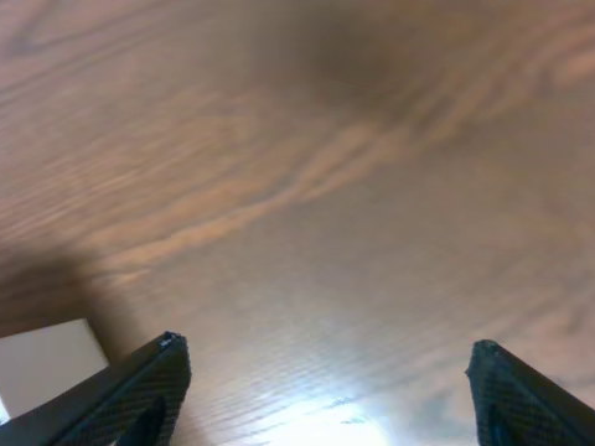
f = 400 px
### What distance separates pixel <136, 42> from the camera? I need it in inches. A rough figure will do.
That's 15 in.

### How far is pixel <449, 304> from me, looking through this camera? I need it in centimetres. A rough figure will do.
I'd estimate 31 cm.

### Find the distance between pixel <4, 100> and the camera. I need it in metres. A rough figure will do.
It's roughly 0.39 m from the lens.

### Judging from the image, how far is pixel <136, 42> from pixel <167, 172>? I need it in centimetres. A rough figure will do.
roughly 12 cm

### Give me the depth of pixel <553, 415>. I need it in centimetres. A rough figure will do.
It's roughly 6 cm from the lens.

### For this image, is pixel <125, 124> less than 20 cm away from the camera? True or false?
false

